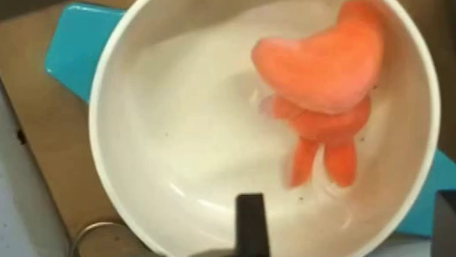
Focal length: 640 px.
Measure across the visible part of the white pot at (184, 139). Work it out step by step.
Real span ≈ 11.9 cm
Edges: (94, 77), (436, 146)
Span in the image = √((436 − 94)² + (146 − 77)²) = 349 px
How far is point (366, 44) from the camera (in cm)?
23.6
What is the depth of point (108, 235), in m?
0.303
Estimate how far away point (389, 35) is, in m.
0.238
